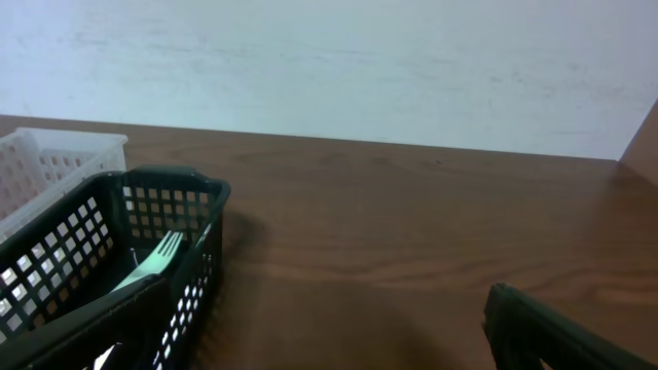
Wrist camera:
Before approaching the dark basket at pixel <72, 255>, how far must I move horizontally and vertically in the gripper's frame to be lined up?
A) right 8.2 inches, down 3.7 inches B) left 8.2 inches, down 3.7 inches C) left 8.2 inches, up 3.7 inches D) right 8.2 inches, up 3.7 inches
B
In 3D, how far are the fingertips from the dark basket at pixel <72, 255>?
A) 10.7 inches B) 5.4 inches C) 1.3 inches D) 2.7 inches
A
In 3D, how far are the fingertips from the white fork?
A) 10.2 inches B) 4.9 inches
A
